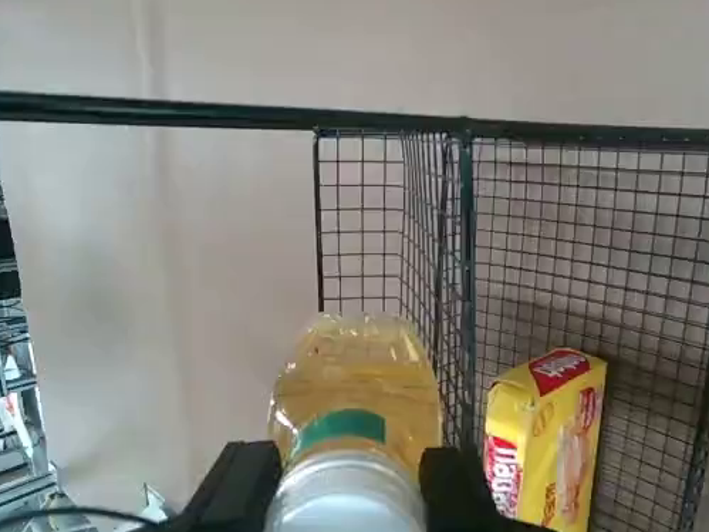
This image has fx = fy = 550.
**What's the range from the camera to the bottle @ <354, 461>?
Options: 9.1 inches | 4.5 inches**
4.5 inches

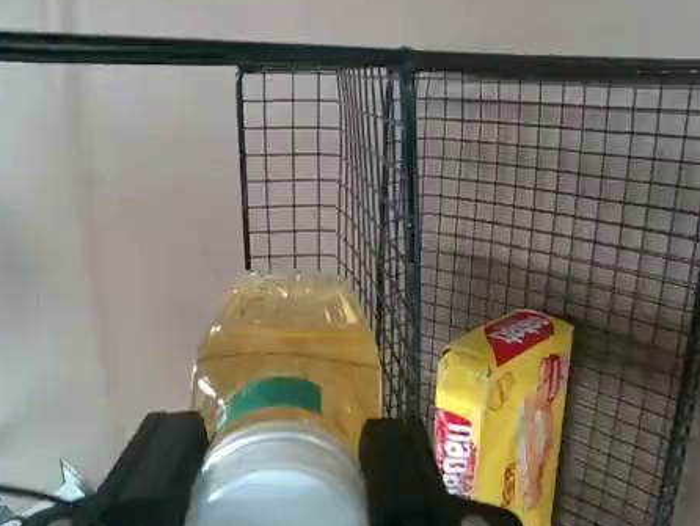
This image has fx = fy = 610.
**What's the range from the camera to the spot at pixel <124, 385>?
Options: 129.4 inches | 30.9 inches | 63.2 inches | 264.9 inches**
30.9 inches

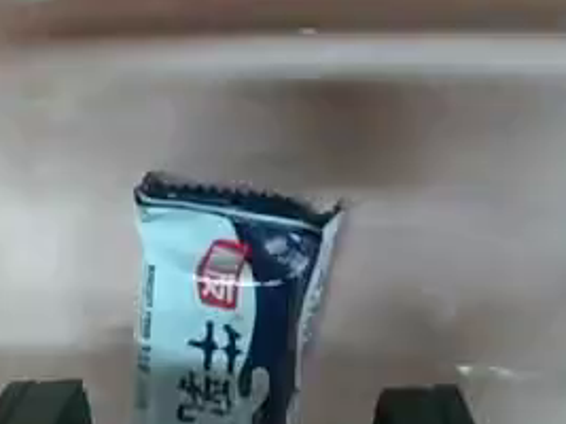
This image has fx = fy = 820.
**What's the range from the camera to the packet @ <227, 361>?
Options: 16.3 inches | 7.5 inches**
7.5 inches

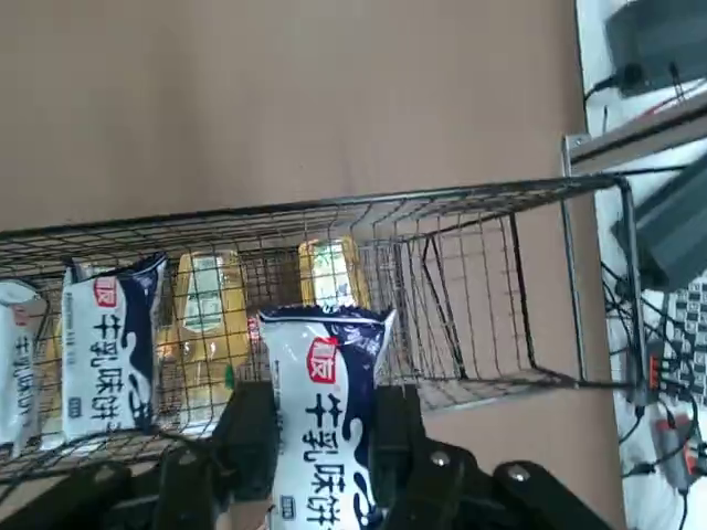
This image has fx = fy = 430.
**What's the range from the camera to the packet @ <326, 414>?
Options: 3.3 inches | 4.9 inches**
4.9 inches

